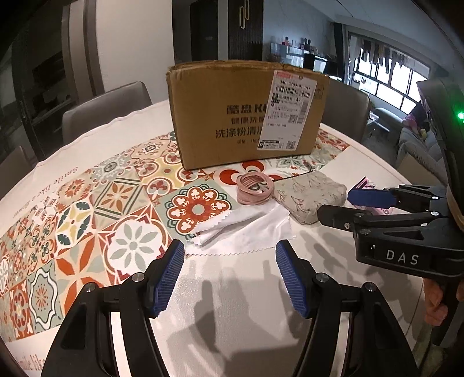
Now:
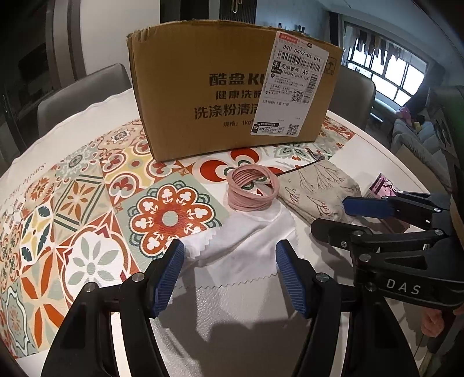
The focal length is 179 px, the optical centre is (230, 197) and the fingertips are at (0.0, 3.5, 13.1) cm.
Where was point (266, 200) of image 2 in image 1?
[264, 195]
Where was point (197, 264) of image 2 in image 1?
[215, 237]
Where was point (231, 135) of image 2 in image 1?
[243, 150]
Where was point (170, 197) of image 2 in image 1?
[198, 195]
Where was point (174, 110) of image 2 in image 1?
[201, 132]
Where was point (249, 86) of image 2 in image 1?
[255, 113]
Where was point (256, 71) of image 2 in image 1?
[260, 102]
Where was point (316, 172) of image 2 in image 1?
[308, 179]
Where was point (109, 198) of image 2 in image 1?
[148, 196]
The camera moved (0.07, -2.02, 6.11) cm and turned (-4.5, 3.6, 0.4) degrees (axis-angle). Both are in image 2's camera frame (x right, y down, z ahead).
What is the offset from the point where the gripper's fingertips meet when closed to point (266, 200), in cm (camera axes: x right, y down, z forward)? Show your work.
In image 1: (264, 195)
Lens distortion: small
Without the rotation = (264, 195) rotated by (4.5, -3.6, -0.4) degrees = (253, 181)
Shift in y = 181 - 200 = -19 px
Pixels from centre = 181 - 197 = -16 px
Depth = (focal length * move down - pixels from centre * move ahead) / shift = (179 * (-2.02) - (-16) * 6.11) / (-19) = (-361.58 - (-97.76)) / (-19) = -263.82 / (-19) = 13.9 cm
Right of the camera = (x - centre x) * depth / focal length = (266 - 230) * 13.9 / 179 = 2.8 cm
Down from the camera = (y - centre y) * depth / focal length = (200 - 197) * 13.9 / 179 = 0.2 cm
From the fingertips = (right, down, depth) - fingertips = (2.8, 0.2, 13.9) - (0.0, 3.5, 13.1) = (2.8, -3.3, 0.8) cm
If I closed now, would that point be between the fingertips? no
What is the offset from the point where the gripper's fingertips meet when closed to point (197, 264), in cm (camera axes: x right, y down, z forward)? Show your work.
In image 1: (215, 237)
Lens distortion: too large to triangulate
Depth by eye: about 12.4 cm
Right of the camera: about -2.4 cm
Down from the camera: about 5.0 cm
From the fingertips = (right, down, depth) - fingertips = (-2.4, 5.0, 12.4) - (0.0, 3.5, 13.1) = (-2.4, 1.5, -0.7) cm
If I closed now, would that point be between the fingertips? maybe
